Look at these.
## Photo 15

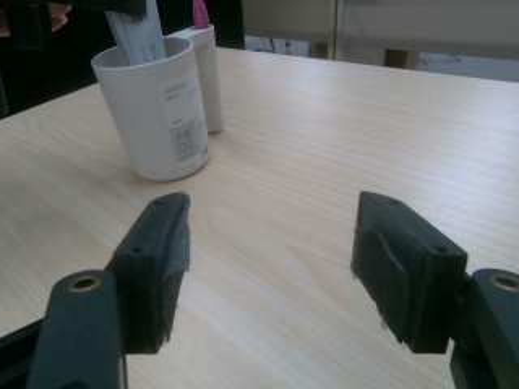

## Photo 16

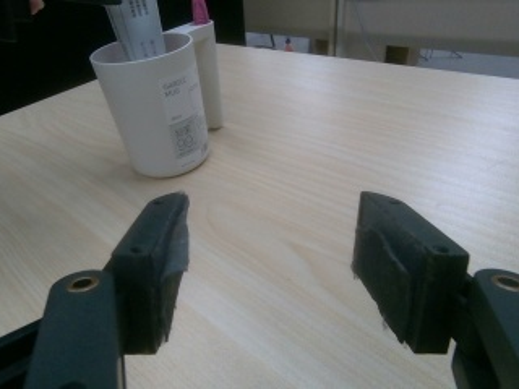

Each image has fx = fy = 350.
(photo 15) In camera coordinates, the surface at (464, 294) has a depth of 7.0 centimeters.
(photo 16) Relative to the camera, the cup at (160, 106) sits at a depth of 24.4 centimeters.
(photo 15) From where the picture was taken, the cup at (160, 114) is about 24.8 centimeters away.
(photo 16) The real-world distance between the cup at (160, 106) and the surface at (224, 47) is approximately 39.4 centimeters.
